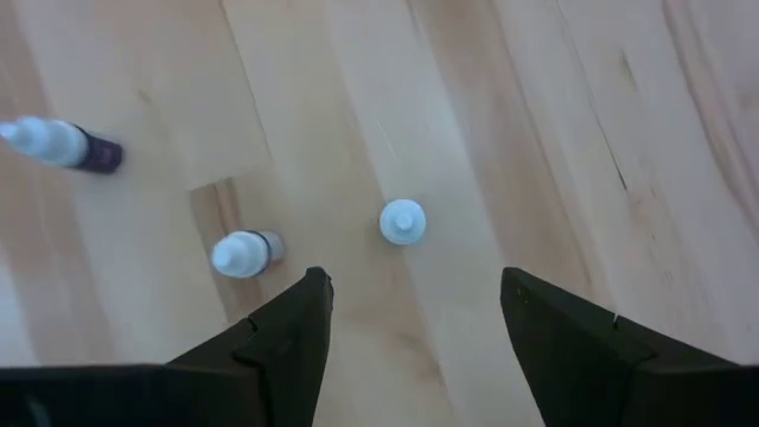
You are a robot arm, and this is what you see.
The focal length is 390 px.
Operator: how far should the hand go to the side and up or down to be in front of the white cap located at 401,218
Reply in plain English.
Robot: It needs 0.003 m left and 0.003 m up.
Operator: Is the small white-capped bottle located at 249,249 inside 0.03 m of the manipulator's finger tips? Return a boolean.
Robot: False
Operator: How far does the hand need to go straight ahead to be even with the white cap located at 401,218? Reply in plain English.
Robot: Around 0.042 m forward.
